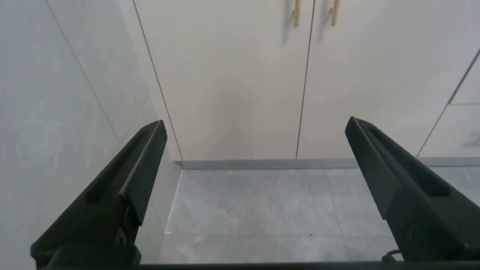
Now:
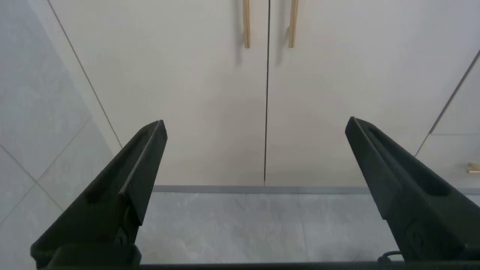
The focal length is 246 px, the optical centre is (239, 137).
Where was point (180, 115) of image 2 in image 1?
[229, 91]
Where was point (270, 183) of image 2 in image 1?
[302, 156]
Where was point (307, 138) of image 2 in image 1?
[339, 110]
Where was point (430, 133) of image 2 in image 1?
[448, 104]
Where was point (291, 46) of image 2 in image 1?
[333, 24]
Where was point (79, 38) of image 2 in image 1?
[152, 21]
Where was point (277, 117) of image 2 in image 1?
[314, 90]
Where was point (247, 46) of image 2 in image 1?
[295, 25]
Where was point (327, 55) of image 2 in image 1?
[362, 32]
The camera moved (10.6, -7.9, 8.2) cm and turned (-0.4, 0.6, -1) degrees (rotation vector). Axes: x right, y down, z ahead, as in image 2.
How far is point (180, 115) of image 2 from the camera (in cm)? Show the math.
Same point in image 1: (229, 91)
Lens distortion: small
Corrected for the turn = (229, 91) rotated by (0.4, -0.6, 1) degrees = (227, 89)
Parallax in x = 227 - 180 = 47 px
Pixels from centre = 227 - 239 = -12 px
Depth = (focal length * move right - pixels from centre * move ahead) / parallax = (246 * 10.6 - (-12) * 8.2) / 47 = (2607.6 - (-98.4)) / 47 = 2706 / 47 = 57.6 cm
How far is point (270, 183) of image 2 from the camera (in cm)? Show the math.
Same point in image 1: (302, 156)
Lens distortion: small
Corrected for the turn = (302, 156) rotated by (0.4, -0.6, 1) degrees = (299, 155)
Parallax in x = 299 - 270 = 29 px
Pixels from centre = 299 - 239 = 60 px
Depth = (focal length * move right - pixels from centre * move ahead) / parallax = (246 * 10.6 - 60 * 8.2) / 29 = (2607.6 - 492) / 29 = 2115.6 / 29 = 73.0 cm
